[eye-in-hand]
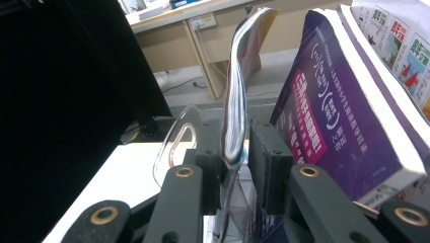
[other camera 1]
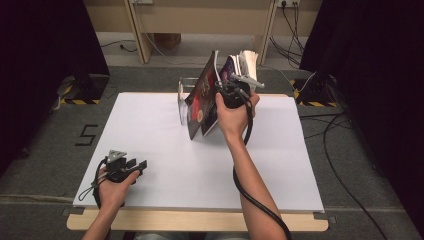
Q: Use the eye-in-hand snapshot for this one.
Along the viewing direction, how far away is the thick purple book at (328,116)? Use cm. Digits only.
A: 14.1
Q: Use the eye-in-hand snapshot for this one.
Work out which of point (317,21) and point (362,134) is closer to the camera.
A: point (362,134)
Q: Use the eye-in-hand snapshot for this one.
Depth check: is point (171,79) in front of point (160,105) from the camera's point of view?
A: no
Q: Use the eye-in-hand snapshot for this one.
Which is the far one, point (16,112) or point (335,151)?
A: point (16,112)
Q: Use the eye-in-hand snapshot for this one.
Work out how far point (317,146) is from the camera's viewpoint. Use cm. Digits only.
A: 14.8
